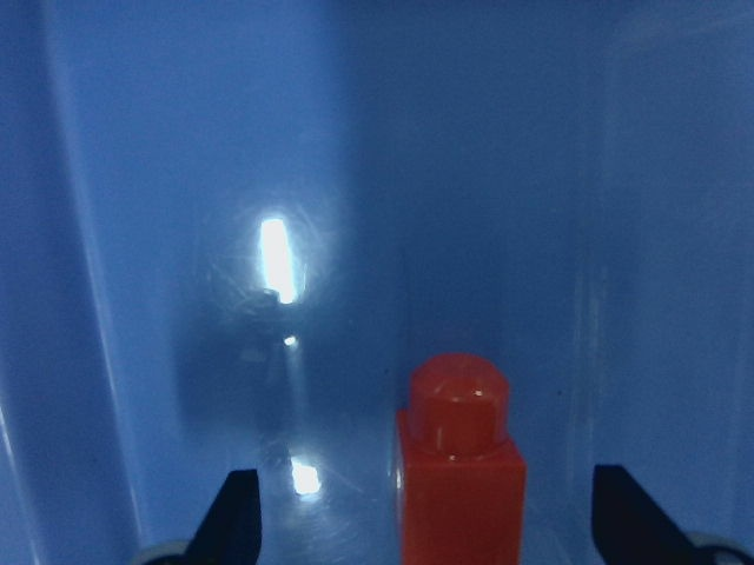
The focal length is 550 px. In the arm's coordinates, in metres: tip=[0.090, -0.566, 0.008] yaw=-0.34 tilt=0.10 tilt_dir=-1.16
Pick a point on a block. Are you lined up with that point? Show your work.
Block: at (463, 471)
Where the gripper would land: (422, 480)
Error right in the picture ≈ 0.007 m
Error up in the picture ≈ 0.013 m
Picture right, in the arm's axes = (cos(yaw), sin(yaw)) = (cos(-0.34), sin(-0.34)) = (0.943, -0.333)
Picture up, in the arm's axes = (-sin(yaw), cos(yaw)) = (0.333, 0.943)
Move = error right × picture right + error up × picture up = 0.007 × (0.943, -0.333) + 0.013 × (0.333, 0.943) = (0.011, 0.010) m
Goal = tip + move = (0.090, -0.566) + (0.011, 0.010) = (0.101, -0.556) m
Distance to move = √(0.011² + 0.010²) = 0.015 m
Lined up (within 0.02 m)? 0.015 < 0.02, so yes
